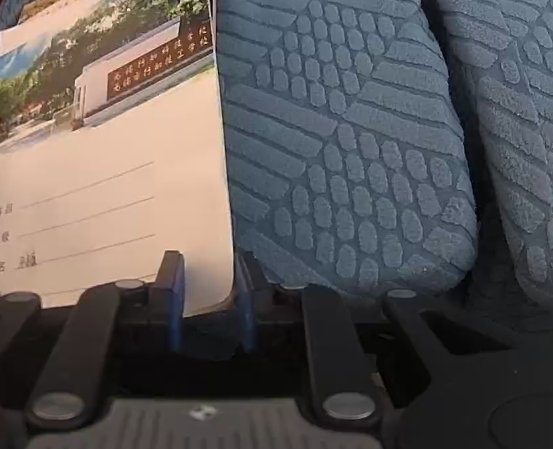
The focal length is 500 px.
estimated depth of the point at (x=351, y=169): 20.3 cm
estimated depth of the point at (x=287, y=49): 23.3 cm
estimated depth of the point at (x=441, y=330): 8.5 cm
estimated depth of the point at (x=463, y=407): 6.2 cm
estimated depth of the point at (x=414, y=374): 7.4 cm
